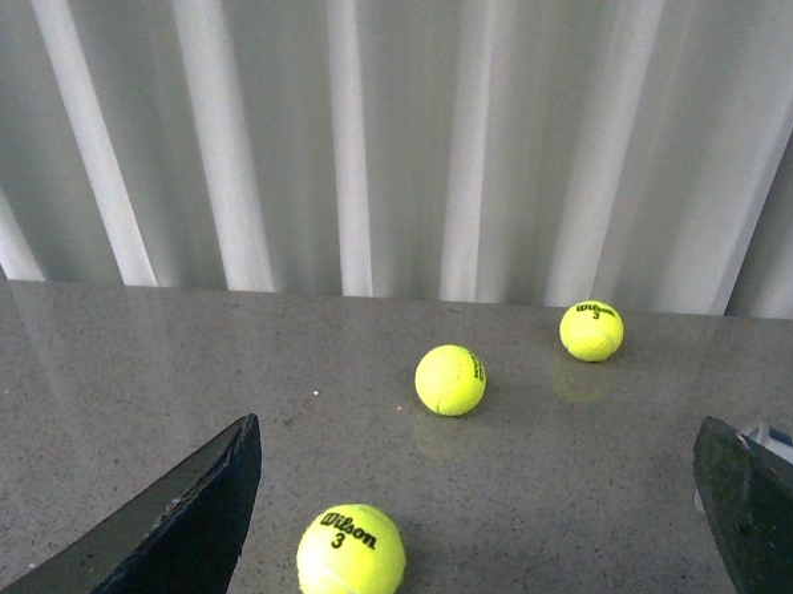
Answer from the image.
Relative to my fingers, the ball at (350,561) is on my left.
According to the wrist camera, the ball at (350,561) sits relative to the claw's center line at 206 millimetres down.
Measured along the approach axis, the fingertips are short of the ball at (350,561) by 123 millimetres.
